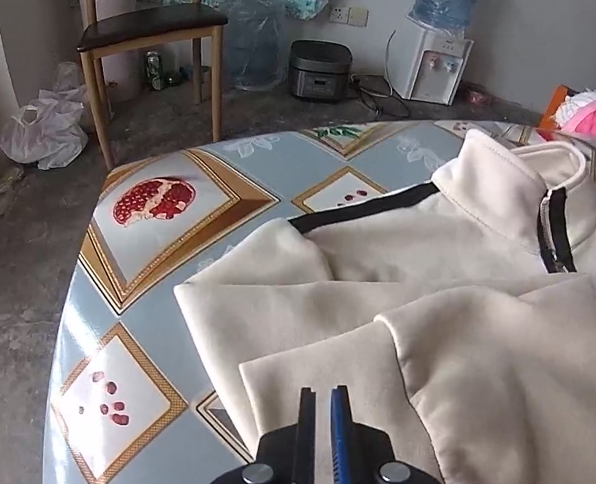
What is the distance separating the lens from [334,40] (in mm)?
1543

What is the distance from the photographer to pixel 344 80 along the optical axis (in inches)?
53.40

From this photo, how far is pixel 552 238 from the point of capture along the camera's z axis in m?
0.250

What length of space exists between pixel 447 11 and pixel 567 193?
4.818 feet

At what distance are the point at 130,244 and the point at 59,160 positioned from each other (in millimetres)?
1091

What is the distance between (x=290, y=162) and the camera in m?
0.298

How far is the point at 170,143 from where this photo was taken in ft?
3.779

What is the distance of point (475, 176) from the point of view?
253 millimetres

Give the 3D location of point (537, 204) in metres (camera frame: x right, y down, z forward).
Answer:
(0.179, -0.036, 0.244)

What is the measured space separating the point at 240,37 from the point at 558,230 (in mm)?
1399

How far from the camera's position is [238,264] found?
0.197 meters

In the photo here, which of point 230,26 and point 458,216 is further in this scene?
point 230,26

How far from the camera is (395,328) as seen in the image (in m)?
0.167

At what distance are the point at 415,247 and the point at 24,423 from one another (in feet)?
2.476

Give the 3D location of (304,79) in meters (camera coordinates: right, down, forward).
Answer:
(0.019, -0.616, 1.333)

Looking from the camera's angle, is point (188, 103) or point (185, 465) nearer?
point (185, 465)

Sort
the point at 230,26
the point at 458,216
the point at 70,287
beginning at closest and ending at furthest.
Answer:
the point at 70,287 < the point at 458,216 < the point at 230,26

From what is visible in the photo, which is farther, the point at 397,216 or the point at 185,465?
the point at 397,216

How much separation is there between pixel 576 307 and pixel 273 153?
253 mm

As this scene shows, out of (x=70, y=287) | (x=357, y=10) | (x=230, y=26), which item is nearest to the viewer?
(x=70, y=287)

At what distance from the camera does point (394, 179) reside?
0.293m

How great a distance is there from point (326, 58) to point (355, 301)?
133.4 cm

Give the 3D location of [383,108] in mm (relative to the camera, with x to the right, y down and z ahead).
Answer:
(339, -563, 1465)
